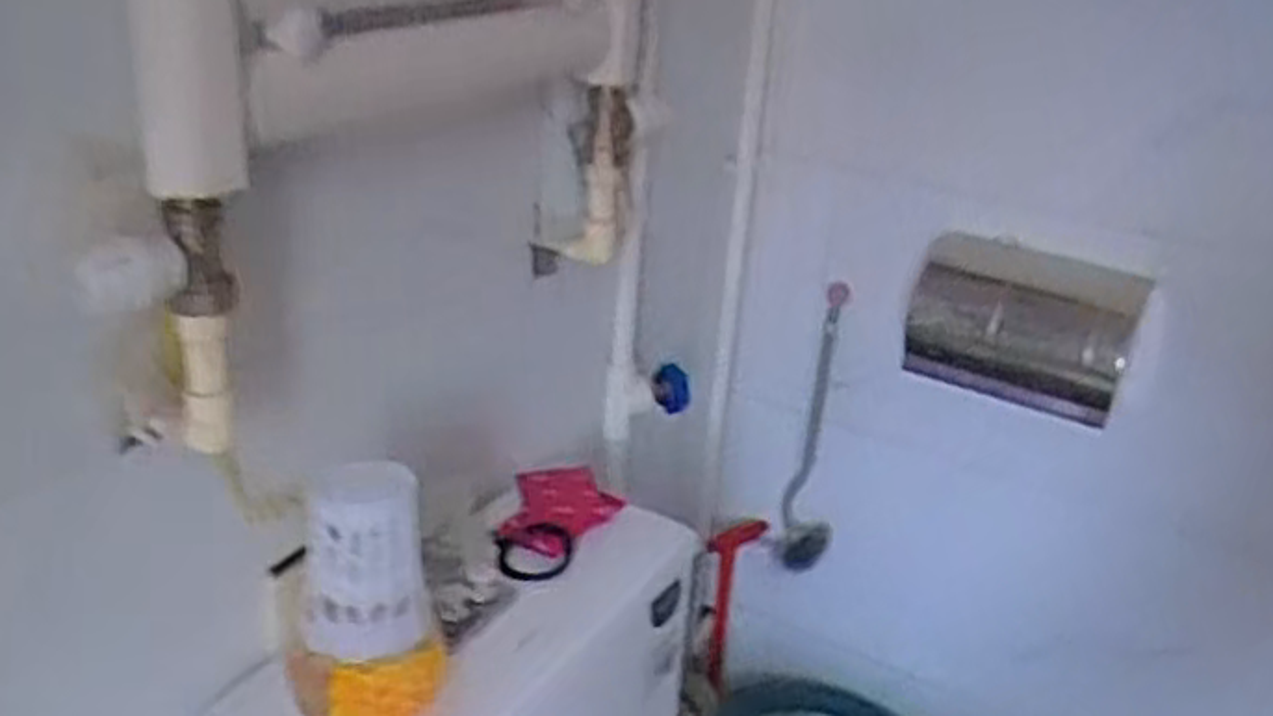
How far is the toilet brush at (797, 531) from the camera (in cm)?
138.4
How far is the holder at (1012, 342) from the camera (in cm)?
115.1
